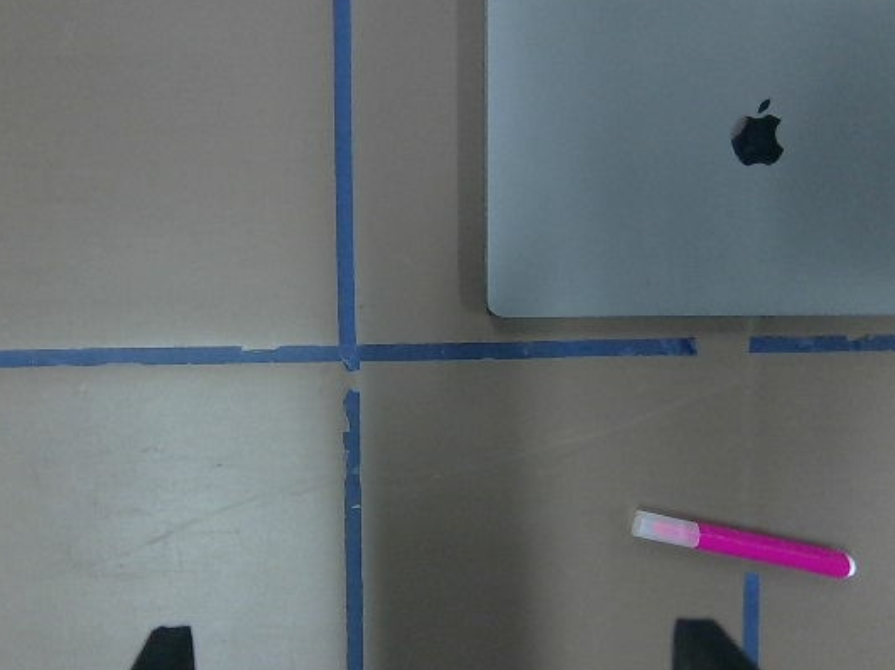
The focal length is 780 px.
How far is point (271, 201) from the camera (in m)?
0.46
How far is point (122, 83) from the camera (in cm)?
45.0
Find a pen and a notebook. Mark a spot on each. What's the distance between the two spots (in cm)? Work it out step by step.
Pen: at (743, 545), depth ≈ 46.2 cm
Notebook: at (701, 120), depth ≈ 45.1 cm
Offset across the image ≈ 25.1 cm
Depth offset = 46.2 - 45.1 = 1.1 cm
Straight-line distance = √(offset across the image² + depth offset²) = √(25.1² + 1.1²) = 25.1 cm
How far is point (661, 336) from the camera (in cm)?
46.3
